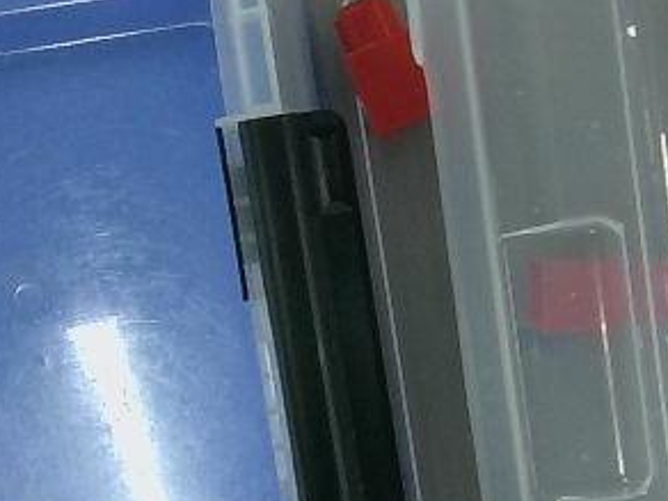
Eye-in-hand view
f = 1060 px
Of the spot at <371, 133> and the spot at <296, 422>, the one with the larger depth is the spot at <371, 133>.
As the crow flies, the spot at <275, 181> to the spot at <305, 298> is 4 centimetres.
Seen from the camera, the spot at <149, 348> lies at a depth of 49 centimetres.
